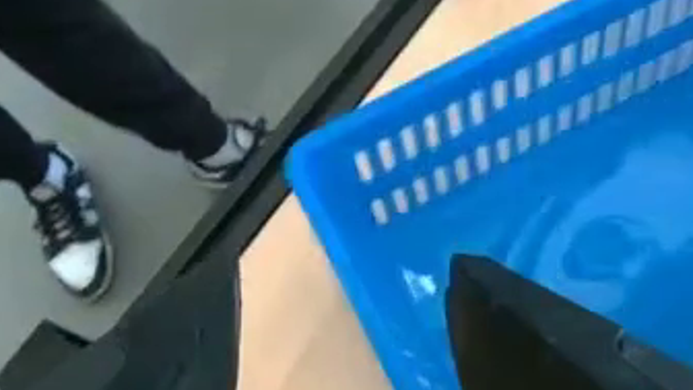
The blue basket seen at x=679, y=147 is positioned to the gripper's right.
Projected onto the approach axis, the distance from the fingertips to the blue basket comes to 9.9 cm.
